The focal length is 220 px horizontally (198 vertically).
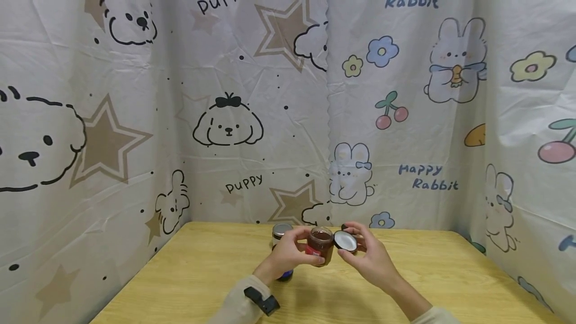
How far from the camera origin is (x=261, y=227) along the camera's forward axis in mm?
823

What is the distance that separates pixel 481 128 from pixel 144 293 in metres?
1.071

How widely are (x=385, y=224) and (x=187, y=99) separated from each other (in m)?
0.839

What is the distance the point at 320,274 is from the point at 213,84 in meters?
0.697

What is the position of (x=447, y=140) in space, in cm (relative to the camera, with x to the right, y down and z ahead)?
(52.4, -8.0, 72.7)

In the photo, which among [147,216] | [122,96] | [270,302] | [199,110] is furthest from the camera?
[199,110]

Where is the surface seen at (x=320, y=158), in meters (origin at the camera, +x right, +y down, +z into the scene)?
(0.109, -0.016, 0.756)

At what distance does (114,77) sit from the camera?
54.2cm

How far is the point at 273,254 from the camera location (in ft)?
1.542

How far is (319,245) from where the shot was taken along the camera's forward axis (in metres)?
0.465

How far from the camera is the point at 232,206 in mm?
825

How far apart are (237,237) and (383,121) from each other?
648 millimetres

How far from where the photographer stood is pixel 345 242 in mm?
488

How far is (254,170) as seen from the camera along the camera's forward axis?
78.5 centimetres

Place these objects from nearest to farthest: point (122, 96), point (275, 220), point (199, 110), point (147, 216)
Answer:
point (122, 96) < point (147, 216) < point (199, 110) < point (275, 220)

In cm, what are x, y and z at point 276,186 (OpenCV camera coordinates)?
(-4.2, 9.5, 78.9)

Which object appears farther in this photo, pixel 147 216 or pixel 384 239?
pixel 384 239

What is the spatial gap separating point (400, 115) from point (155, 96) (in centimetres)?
75.1

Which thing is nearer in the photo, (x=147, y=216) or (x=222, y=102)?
(x=147, y=216)

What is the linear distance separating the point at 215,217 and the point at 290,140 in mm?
434

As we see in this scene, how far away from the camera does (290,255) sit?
0.455 m

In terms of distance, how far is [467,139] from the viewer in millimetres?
721

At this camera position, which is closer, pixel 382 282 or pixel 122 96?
pixel 382 282
